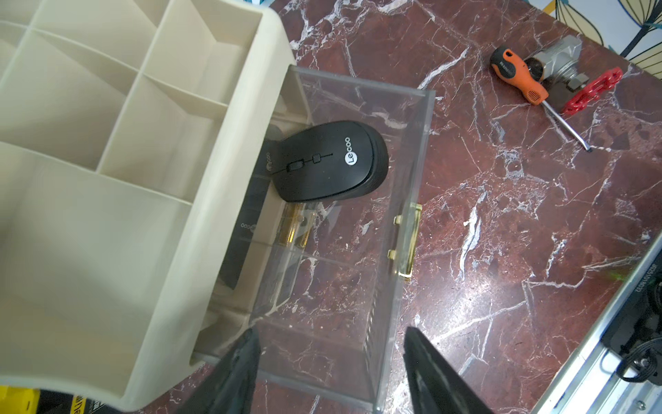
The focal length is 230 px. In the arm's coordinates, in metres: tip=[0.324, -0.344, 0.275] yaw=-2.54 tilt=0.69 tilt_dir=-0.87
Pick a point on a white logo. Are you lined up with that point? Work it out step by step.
White logo: at (350, 157)
Where the gripper would land if lowered vertically: (344, 280)
Offset right in the image ≈ 0.011 m
Offset up in the image ≈ 0.101 m
Image right, in the arm's axes = (cos(yaw), sin(yaw)) = (cos(-2.54), sin(-2.54)) = (-0.824, -0.566)
Image up, in the arm's axes = (-sin(yaw), cos(yaw)) = (0.566, -0.824)
Move = offset right · image right + offset up · image up = 0.011 · (-0.824, -0.566) + 0.101 · (0.566, -0.824) = (0.048, -0.089) m
Goal = tip + move = (0.324, -0.344) + (0.048, -0.089) = (0.372, -0.433) m
Length of the move = √(0.048² + (-0.089)²) = 0.101 m
Lined up (within 0.02 m)? 0.101 ≥ 0.02, so no
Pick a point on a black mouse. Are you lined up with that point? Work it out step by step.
Black mouse: at (329, 161)
Where the gripper would land if lowered vertically: (344, 280)
Offset right in the image ≈ -0.005 m
Offset up in the image ≈ 0.100 m
Image right, in the arm's axes = (cos(yaw), sin(yaw)) = (cos(-2.54), sin(-2.54)) = (-0.824, -0.566)
Image up, in the arm's axes = (-sin(yaw), cos(yaw)) = (0.566, -0.824)
Move = offset right · image right + offset up · image up = -0.005 · (-0.824, -0.566) + 0.100 · (0.566, -0.824) = (0.061, -0.080) m
Goal = tip + move = (0.324, -0.344) + (0.061, -0.080) = (0.385, -0.424) m
Length of the move = √(0.061² + (-0.080)²) = 0.101 m
Lined up (within 0.02 m)? 0.101 ≥ 0.02, so no
